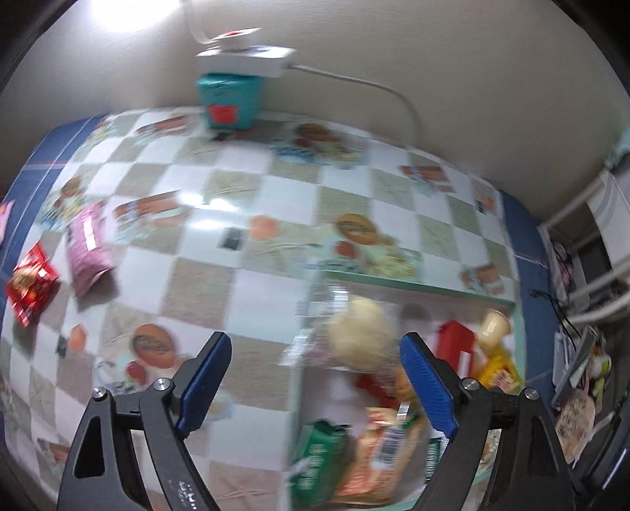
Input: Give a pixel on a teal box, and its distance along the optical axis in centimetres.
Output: column 230, row 100, 23.6 cm
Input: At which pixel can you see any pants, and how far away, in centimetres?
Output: I don't see any pants in this image.
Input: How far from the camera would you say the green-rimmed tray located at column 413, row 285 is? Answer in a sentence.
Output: Along the camera's viewing axis, the green-rimmed tray located at column 413, row 285 is 21.5 cm out.
